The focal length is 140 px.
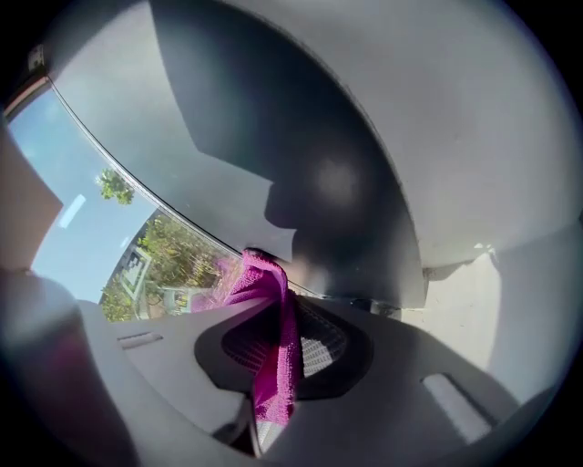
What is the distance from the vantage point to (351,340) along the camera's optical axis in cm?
5.0

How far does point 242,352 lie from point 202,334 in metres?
0.03

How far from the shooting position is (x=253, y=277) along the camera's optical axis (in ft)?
0.35

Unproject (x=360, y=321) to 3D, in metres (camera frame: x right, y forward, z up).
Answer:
(0.038, 0.062, -0.049)

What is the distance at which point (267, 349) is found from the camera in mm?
83

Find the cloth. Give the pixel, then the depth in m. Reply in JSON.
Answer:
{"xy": [287, 356], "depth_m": 0.082}

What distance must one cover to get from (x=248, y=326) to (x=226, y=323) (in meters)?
0.01

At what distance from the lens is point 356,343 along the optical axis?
0.05 m

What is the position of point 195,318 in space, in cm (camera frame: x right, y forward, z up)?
(-4.9, 5.6, -4.6)

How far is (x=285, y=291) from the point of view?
9.9 centimetres

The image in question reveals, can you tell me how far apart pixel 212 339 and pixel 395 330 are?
85 millimetres

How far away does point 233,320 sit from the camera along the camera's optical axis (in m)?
0.06

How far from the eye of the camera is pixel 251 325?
69 millimetres

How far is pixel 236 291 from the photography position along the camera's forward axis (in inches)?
4.04
